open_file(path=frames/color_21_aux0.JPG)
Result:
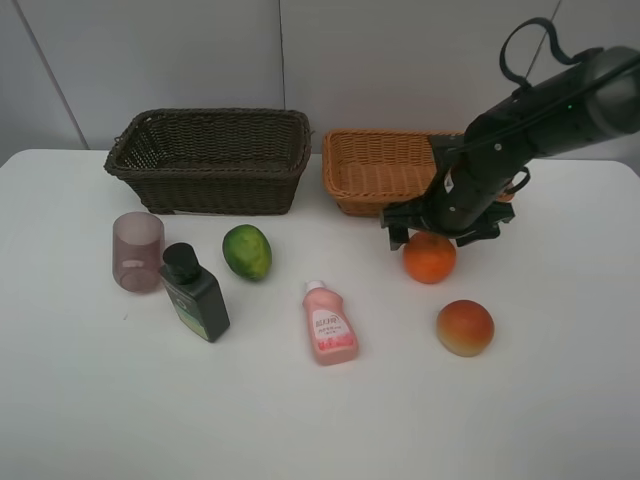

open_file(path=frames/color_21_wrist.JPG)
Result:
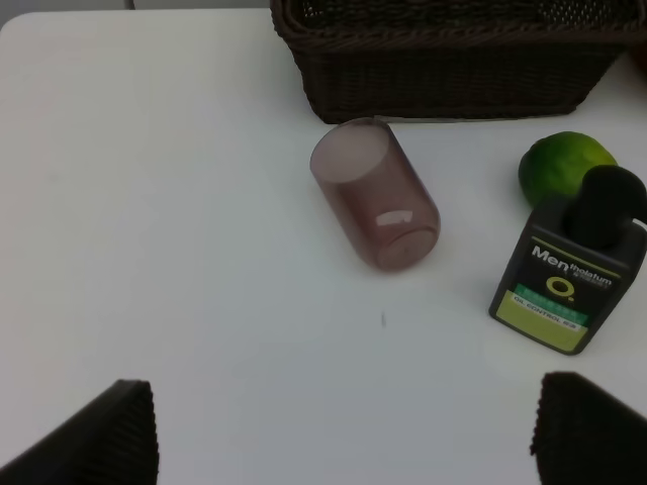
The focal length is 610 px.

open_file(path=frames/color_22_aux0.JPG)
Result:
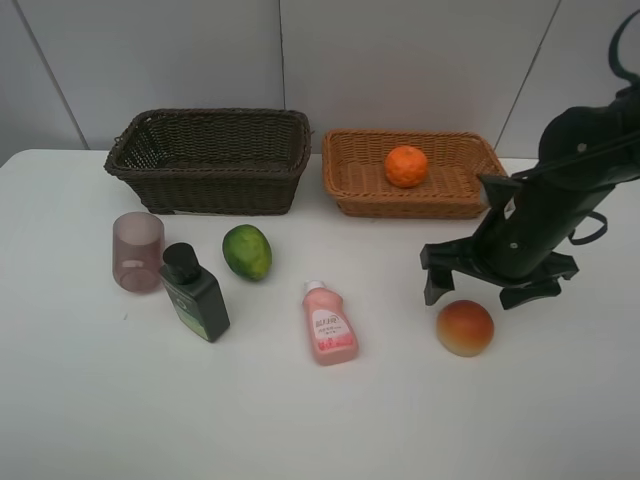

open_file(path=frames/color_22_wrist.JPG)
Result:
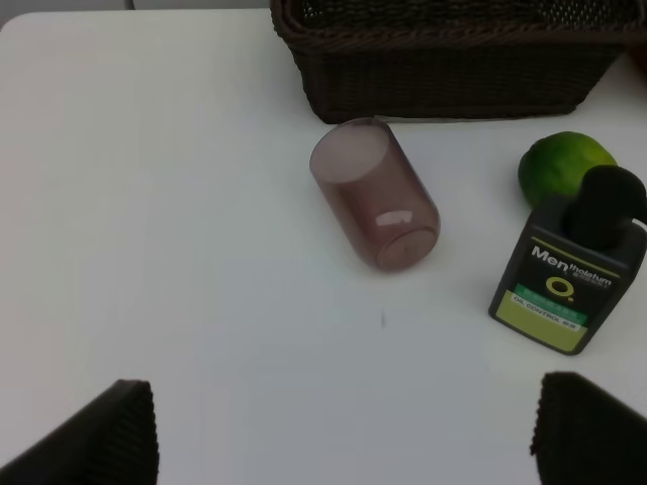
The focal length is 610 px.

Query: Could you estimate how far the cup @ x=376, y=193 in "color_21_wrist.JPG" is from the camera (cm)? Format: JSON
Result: {"result_cm": 40.9}
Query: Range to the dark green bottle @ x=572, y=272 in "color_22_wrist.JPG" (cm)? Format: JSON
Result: {"result_cm": 34.0}
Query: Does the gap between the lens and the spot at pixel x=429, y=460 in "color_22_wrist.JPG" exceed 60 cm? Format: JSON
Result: {"result": false}
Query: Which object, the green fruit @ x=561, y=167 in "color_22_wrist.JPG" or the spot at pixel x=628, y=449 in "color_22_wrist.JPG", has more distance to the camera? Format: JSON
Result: {"result": "green fruit @ x=561, y=167 in \"color_22_wrist.JPG\""}
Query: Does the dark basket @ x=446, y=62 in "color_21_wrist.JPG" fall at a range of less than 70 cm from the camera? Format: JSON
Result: {"result": true}
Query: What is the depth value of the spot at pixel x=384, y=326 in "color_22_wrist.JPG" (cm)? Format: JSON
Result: {"result_cm": 41.8}
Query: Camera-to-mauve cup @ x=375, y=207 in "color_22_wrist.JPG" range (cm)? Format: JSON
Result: {"result_cm": 40.5}
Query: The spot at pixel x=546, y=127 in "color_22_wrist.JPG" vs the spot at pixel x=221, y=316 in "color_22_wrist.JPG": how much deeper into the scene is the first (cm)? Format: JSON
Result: {"result_cm": 11.4}
